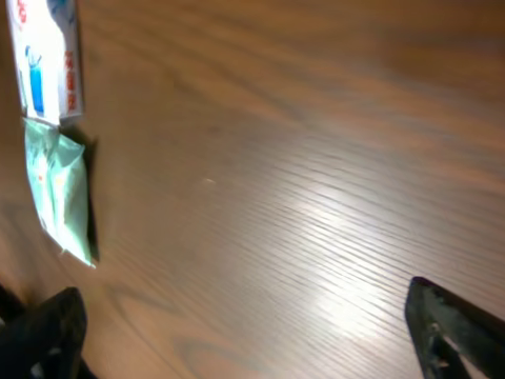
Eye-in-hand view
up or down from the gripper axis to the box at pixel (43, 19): up
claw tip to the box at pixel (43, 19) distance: 0.255 meters
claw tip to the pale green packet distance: 0.247 meters
